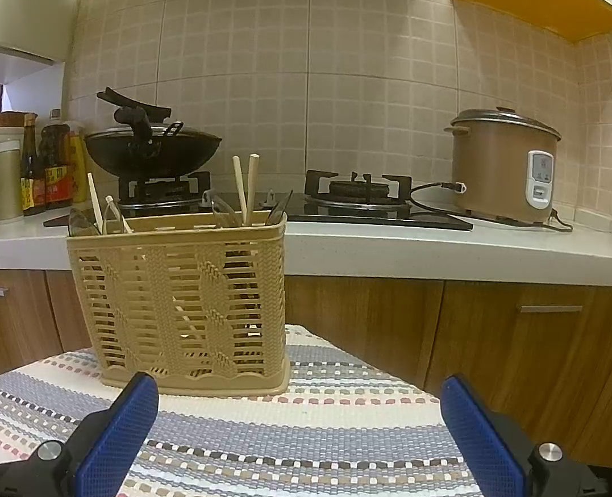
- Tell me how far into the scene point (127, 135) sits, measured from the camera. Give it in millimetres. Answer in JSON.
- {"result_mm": 549}
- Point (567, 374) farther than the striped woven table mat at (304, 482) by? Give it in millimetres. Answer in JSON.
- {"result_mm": 299}
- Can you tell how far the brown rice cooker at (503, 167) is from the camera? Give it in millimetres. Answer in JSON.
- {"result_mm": 640}
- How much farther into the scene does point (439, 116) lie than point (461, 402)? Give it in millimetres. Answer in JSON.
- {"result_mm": 852}
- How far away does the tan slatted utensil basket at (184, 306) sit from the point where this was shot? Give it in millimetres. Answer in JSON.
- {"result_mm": 255}
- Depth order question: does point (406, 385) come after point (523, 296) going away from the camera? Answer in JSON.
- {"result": false}
